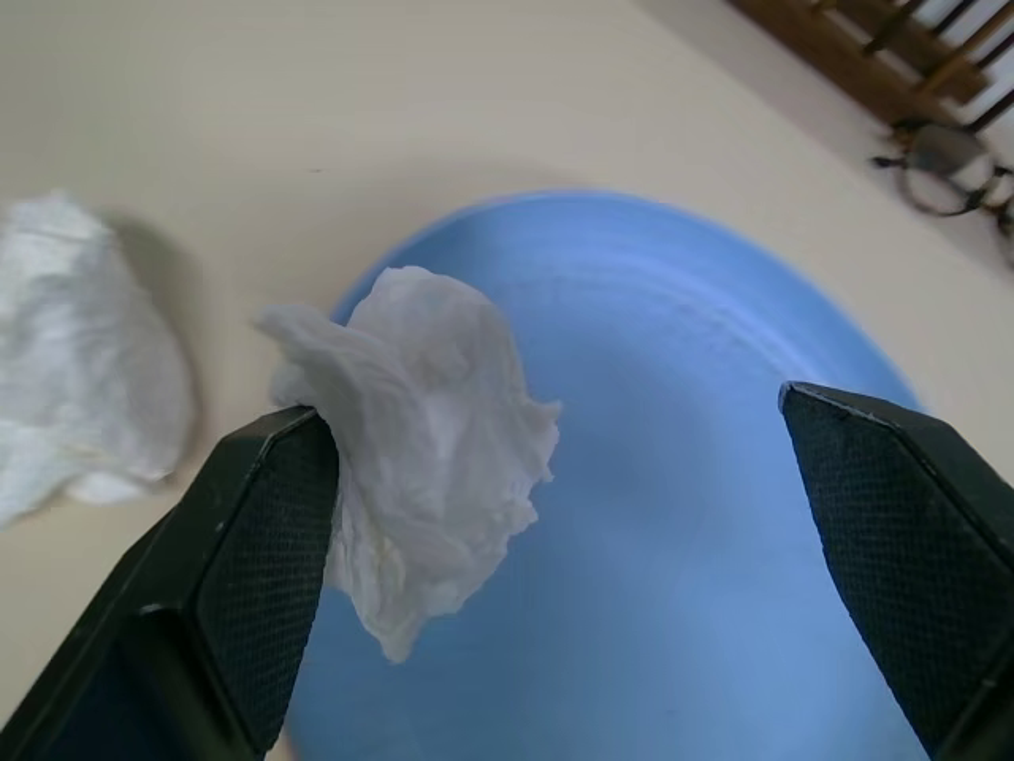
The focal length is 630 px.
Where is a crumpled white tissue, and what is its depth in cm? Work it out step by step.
Location: (419, 428)
Edge pixels: (382, 271), (470, 595)
Apparent size = √((470 - 382)² + (595 - 271)²) = 336 px
Physical size ≈ 5.5 cm
Depth = focal length × physical size / apparent size = 630 × 5.5 / 336 = 10.3 cm
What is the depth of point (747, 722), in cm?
14.9
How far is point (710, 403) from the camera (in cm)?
19.6
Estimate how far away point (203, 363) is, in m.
0.150
